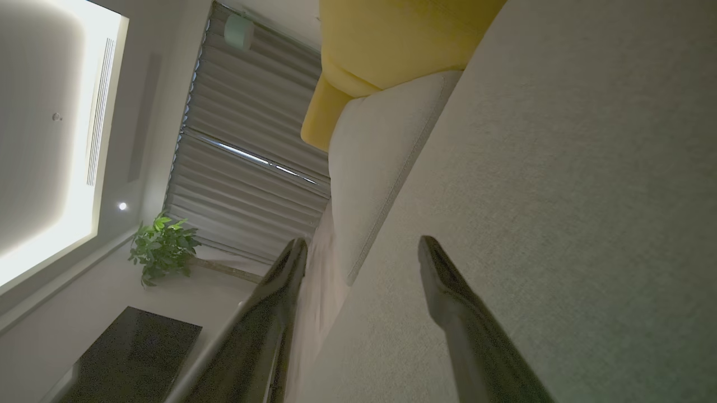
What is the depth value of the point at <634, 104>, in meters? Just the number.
0.142
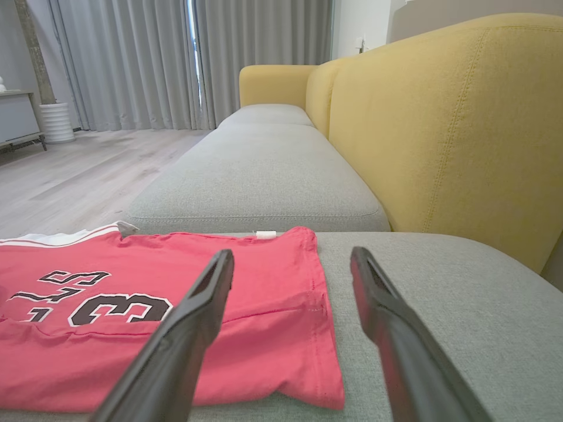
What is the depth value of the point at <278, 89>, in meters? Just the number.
2.578
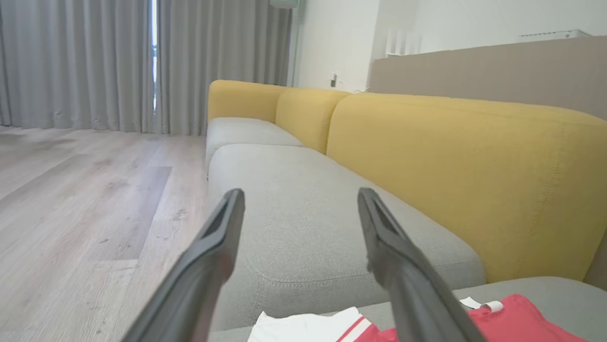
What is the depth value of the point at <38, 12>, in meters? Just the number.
2.561
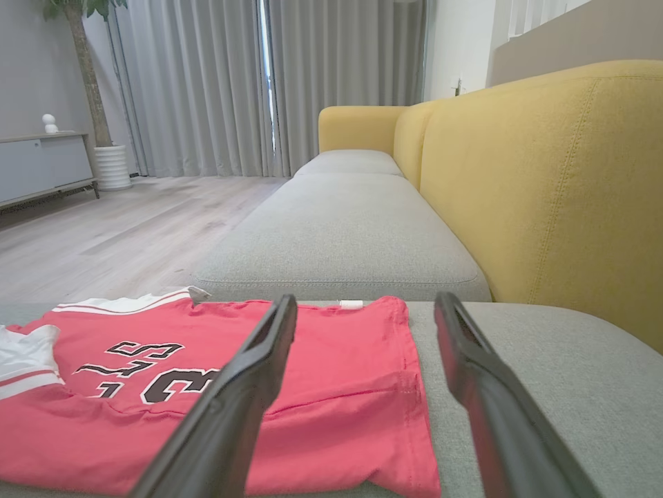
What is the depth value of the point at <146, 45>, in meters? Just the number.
3.397
